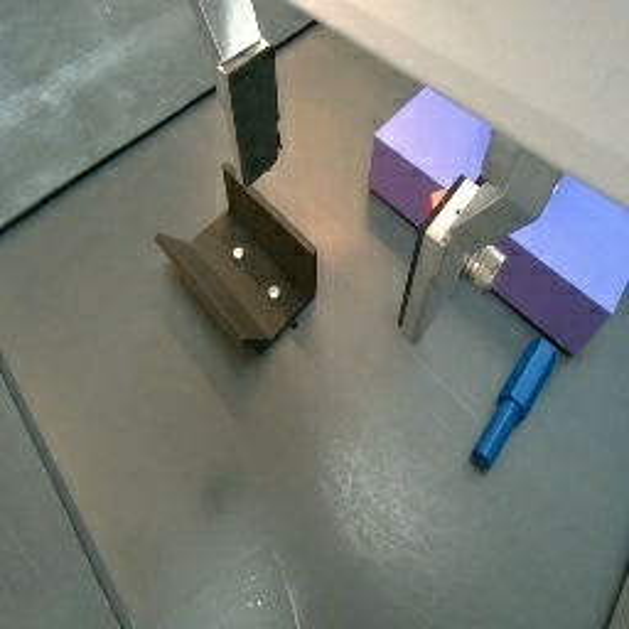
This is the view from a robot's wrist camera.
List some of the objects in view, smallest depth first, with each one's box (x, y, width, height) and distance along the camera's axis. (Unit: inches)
purple box: [371, 88, 258, 266]; 11.9 in
blue plastic peg: [472, 339, 83, 130]; 11.9 in
black metal bracket: [155, 165, 162, 186]; 14.3 in

